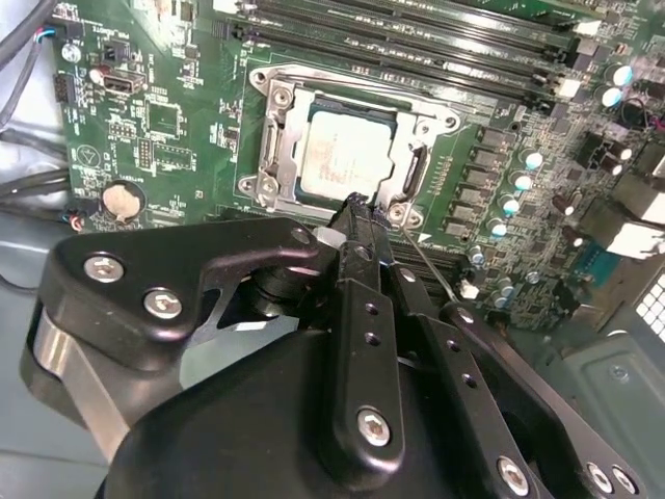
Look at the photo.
At what distance from the camera does the socket seen at (312, 85) appear?
[A] 29.9 cm
[B] 19.2 cm

[B] 19.2 cm

what is distance of pixel (303, 78) to the camera
[A] 33.1 cm
[B] 19.0 cm

[B] 19.0 cm

Check whether the distance from the camera to the chip seen at (349, 157) is below 10 cm.
[A] Yes
[B] No

[B] No

quick q: pixel (453, 58) under 9 cm from the cam?
[A] No
[B] Yes

[A] No

In three-dimensional space, how far apart are the thin metal rod seen at (426, 260) and pixel (94, 264)?
[A] 42.0 cm
[B] 19.1 cm

[B] 19.1 cm

The thin metal rod seen at (426, 260) is how far from the camera?
[A] 45.3 cm
[B] 23.5 cm
[C] 168.1 cm
[D] 87.3 cm

[B] 23.5 cm

Compute the depth of the thin silvery cover seen at (271, 145) in camera coordinates.
[A] 13.2 cm
[B] 8.6 cm
[C] 5.6 cm
[D] 20.3 cm

[D] 20.3 cm

